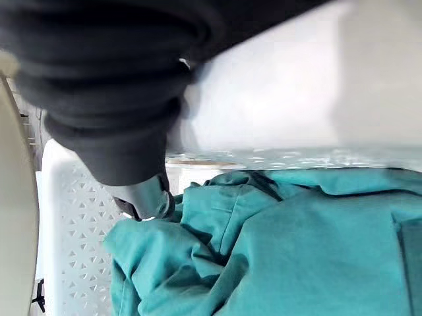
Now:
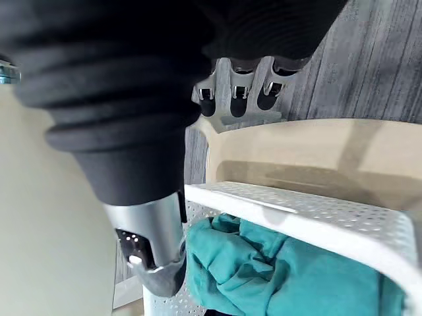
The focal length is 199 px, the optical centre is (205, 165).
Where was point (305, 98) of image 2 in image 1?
hidden
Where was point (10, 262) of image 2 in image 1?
out of view
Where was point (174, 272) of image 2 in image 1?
on the gripper
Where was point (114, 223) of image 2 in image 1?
on the gripper
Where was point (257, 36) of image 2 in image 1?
on the gripper
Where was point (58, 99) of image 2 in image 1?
on the gripper
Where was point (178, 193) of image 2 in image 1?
on the gripper
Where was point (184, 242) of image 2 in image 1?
on the gripper
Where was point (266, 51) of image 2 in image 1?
on the gripper
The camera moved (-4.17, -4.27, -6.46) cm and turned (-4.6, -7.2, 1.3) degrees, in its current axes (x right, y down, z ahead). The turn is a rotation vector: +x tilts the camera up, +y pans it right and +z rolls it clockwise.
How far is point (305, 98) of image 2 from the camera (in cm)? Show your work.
Same point in image 1: hidden, so can't triangulate
Depth by eye ≈ 58.4 cm
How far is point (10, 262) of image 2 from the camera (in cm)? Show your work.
Same point in image 1: out of view, so can't triangulate
Depth by eye ≈ 23.6 cm
